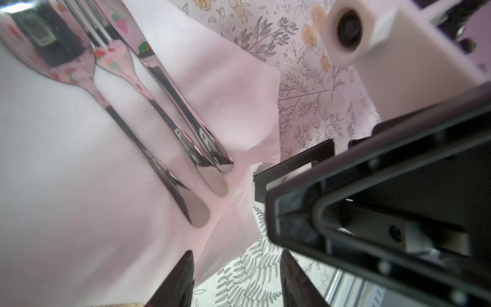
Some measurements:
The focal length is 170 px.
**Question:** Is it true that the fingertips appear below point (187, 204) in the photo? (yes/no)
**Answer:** Yes.

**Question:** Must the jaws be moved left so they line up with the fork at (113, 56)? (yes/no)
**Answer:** Yes.

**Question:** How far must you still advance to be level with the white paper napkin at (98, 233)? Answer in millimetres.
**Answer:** 15 mm.

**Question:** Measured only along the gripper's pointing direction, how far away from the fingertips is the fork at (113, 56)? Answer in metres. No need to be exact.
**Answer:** 0.07 m.

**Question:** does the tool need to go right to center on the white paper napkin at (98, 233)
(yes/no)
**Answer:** No.

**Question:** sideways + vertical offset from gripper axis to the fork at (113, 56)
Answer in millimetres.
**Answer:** 82 mm to the left, 94 mm up.

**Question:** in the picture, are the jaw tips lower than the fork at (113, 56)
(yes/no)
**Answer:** Yes.

